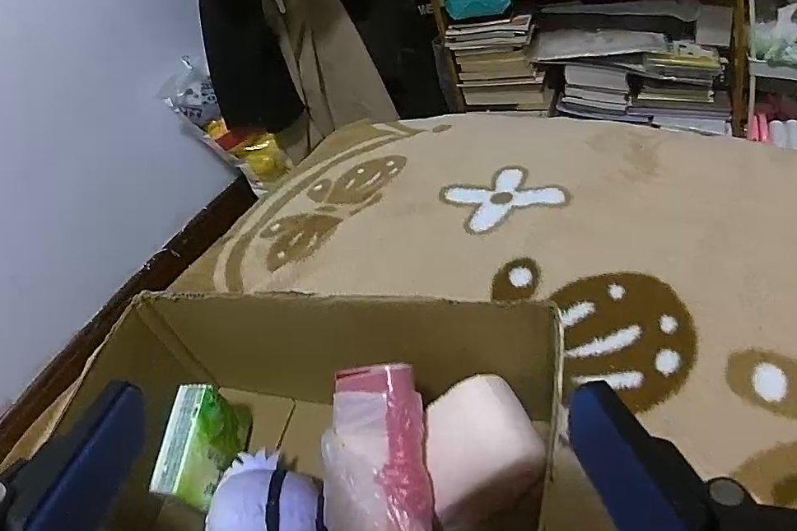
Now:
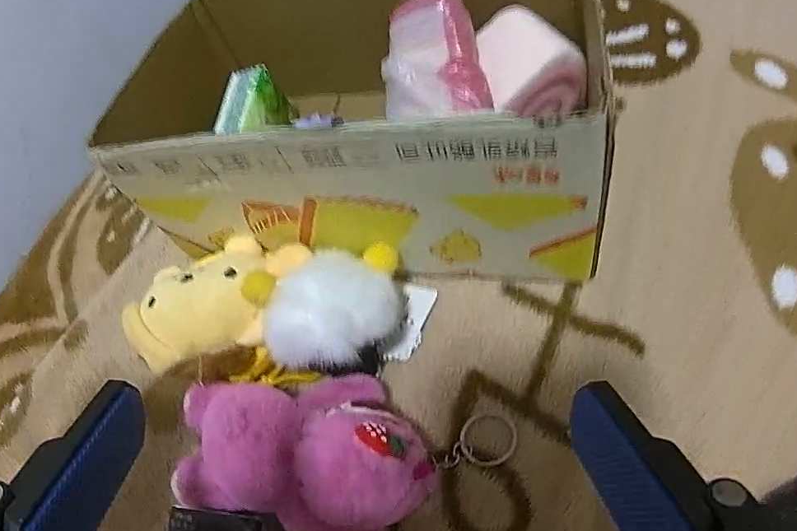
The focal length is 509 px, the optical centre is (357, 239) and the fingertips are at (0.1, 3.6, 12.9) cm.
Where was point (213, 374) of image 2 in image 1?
out of view
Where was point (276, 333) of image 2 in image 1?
out of view
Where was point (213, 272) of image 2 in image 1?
out of view
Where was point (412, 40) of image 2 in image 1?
[355, 424]
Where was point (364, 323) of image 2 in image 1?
out of view
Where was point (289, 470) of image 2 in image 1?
out of view
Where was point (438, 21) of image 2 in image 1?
[382, 413]
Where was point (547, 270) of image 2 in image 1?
out of view
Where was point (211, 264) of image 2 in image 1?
out of view
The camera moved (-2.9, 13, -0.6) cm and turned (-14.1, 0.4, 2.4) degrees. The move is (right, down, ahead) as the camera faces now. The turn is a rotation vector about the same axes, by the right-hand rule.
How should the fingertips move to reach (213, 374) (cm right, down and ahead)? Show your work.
Match in image 1: out of view, so can't triangulate
Depth by eye ≈ 22.4 cm
Right of the camera ≈ -6.7 cm
Down from the camera ≈ 6.3 cm
Offset = (right, down, depth) − fingertips = (-6.7, 6.3, 22.4) − (0.1, 3.6, 12.9) = (-6.8, 2.7, 9.5) cm
Between the fingers? no
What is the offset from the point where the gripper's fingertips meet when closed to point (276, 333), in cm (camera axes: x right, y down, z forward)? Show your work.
Match in image 1: out of view, so can't triangulate
Depth by eye ≈ 21.3 cm
Right of the camera = (x − centre x) × depth ÷ focal length = (276 − 357) × 21.3 ÷ 509 = -3.4 cm
Down from the camera = (y − centre y) × depth ÷ focal length = (333 − 239) × 21.3 ÷ 509 = 3.9 cm
Offset = (right, down, depth) − fingertips = (-3.4, 3.9, 21.3) − (0.1, 3.6, 12.9) = (-3.5, 0.3, 8.4) cm
Between the fingers? no
